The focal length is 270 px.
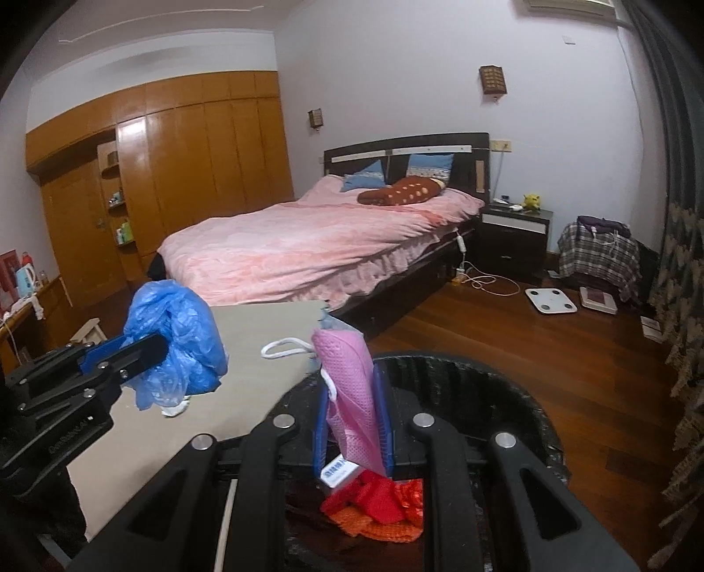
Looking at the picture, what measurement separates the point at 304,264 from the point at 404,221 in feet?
1.999

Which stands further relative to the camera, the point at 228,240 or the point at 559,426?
the point at 228,240

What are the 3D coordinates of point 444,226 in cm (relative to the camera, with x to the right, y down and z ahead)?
(54.3, -43.5, 149.1)

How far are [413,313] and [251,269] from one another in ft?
2.956

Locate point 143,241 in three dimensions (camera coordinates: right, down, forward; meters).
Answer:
(-2.459, -0.693, 2.424)

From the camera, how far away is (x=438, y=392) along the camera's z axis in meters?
0.361

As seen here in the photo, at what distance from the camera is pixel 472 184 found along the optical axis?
184.6 cm

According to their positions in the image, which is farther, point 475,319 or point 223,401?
point 475,319

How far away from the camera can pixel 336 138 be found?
273.3 centimetres

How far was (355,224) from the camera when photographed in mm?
1234

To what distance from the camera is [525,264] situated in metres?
1.532

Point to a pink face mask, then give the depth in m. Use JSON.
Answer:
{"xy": [350, 387], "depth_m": 0.103}

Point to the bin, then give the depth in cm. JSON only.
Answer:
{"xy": [484, 374], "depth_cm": 32.7}

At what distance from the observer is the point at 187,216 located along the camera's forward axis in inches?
108.54

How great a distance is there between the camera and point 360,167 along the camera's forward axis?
2586 millimetres

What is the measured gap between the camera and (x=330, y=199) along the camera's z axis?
2264 mm

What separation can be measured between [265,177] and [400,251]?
9.609 feet

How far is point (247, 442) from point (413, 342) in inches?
47.82

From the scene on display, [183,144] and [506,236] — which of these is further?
[183,144]
